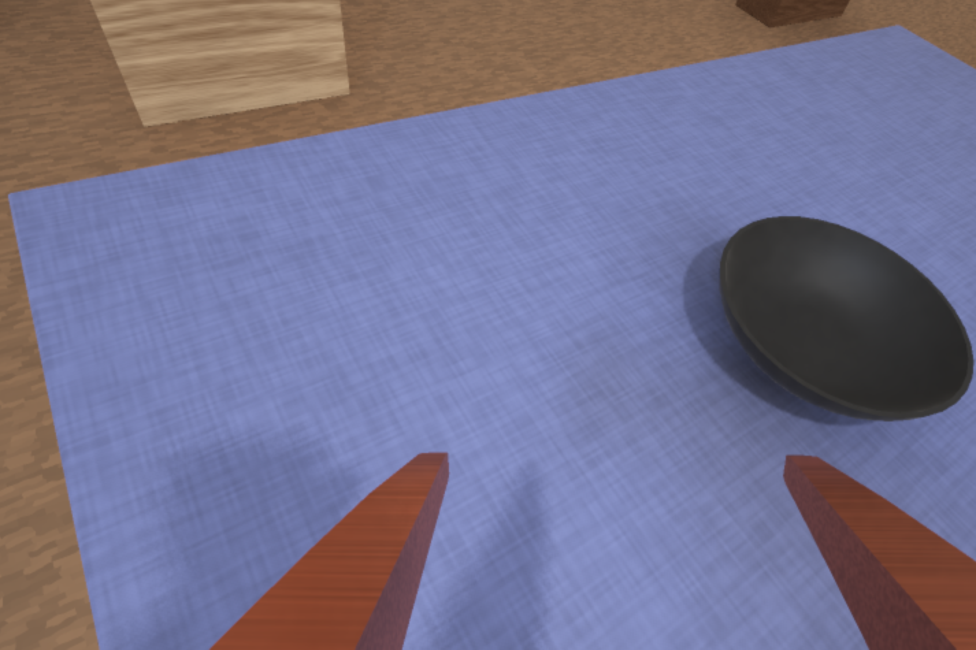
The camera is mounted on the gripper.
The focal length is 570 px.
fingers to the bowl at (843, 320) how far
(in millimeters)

Around 303 millimeters, I'd say.

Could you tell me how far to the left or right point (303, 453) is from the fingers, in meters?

About 0.125 meters to the left.

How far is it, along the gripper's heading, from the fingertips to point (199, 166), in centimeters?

Around 26.3 centimeters to go.

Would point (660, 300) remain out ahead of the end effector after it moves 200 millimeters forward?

Yes.

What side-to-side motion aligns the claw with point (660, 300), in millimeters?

Roughly 48 millimeters to the right.

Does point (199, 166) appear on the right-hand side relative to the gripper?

No.

